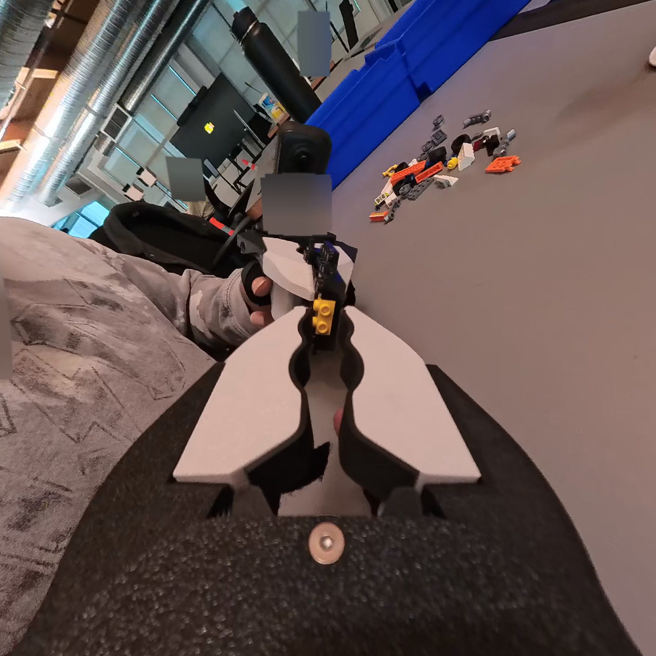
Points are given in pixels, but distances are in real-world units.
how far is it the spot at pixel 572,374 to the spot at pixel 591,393 0.012 meters
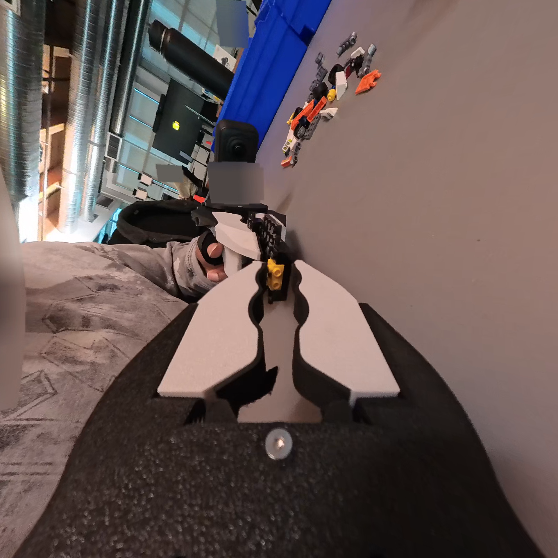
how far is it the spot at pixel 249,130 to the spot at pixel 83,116 6.248 meters
